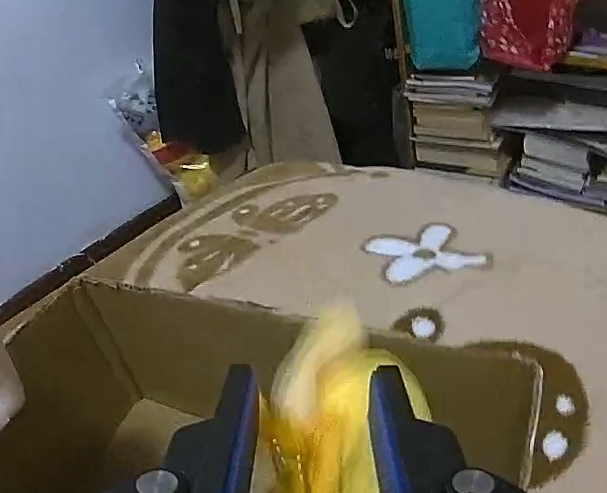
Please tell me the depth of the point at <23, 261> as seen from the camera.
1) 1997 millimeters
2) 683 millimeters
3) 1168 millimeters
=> 3) 1168 millimeters
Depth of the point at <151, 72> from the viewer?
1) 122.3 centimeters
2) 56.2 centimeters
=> 1) 122.3 centimeters
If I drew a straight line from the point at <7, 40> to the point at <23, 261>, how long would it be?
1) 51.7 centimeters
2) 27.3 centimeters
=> 1) 51.7 centimeters
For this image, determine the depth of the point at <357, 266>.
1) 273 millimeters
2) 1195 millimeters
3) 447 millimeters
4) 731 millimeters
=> 3) 447 millimeters
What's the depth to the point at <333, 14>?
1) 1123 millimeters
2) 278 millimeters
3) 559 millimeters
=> 1) 1123 millimeters
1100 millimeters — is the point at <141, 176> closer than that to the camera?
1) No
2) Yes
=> 1) No
